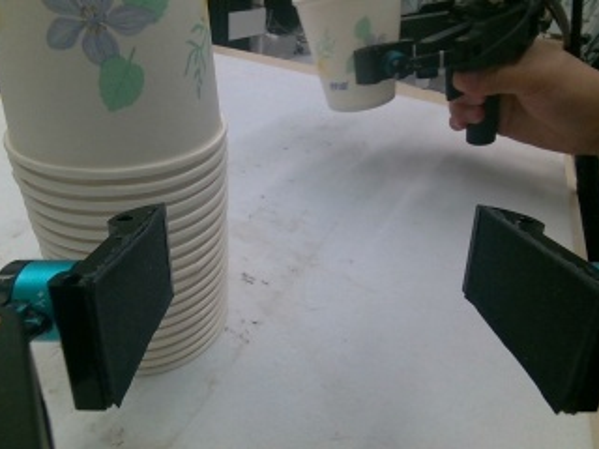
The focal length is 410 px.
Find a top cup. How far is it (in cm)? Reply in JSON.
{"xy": [105, 60], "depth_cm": 10.3}
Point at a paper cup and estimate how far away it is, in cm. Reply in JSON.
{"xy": [347, 25], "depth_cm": 26.6}
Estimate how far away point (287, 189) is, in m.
0.296
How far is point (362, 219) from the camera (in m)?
0.274
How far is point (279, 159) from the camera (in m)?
0.334
